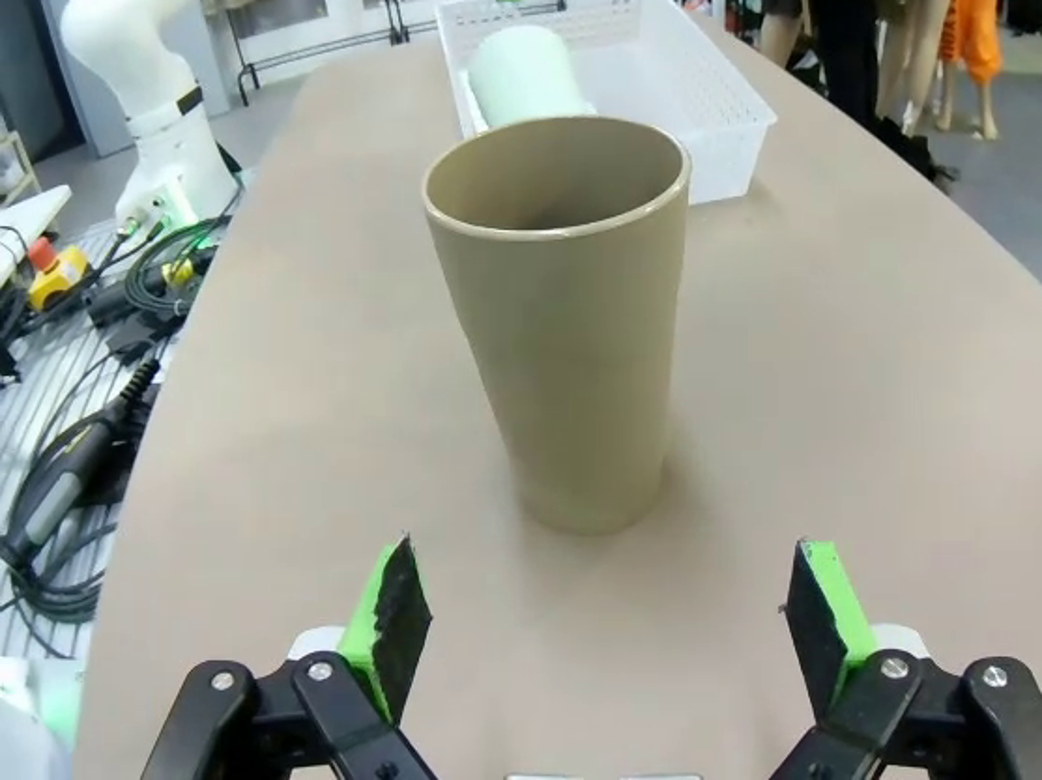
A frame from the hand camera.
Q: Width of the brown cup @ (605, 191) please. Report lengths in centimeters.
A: 7.3cm
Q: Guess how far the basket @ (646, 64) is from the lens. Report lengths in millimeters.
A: 632mm
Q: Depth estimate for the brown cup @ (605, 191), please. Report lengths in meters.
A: 0.249m
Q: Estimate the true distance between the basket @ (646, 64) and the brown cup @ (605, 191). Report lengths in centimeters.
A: 44.8cm
